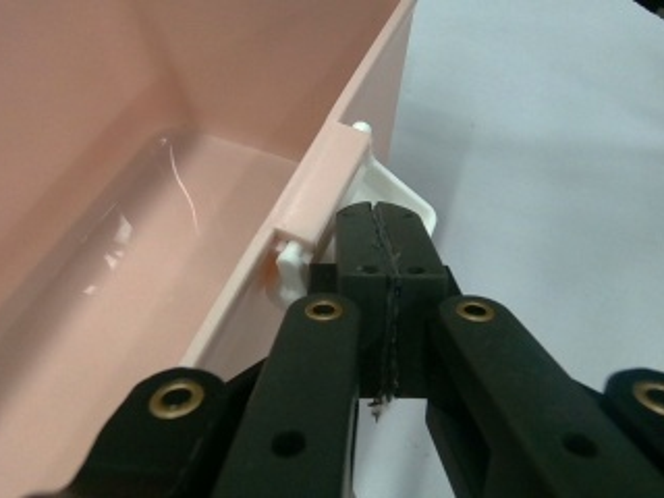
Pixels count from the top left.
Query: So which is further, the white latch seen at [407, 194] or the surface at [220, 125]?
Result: The surface at [220, 125] is the farther one.
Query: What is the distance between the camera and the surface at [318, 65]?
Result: It's roughly 20.7 centimetres from the lens.
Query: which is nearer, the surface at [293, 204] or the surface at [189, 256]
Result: Pretty sure it's the surface at [293, 204].
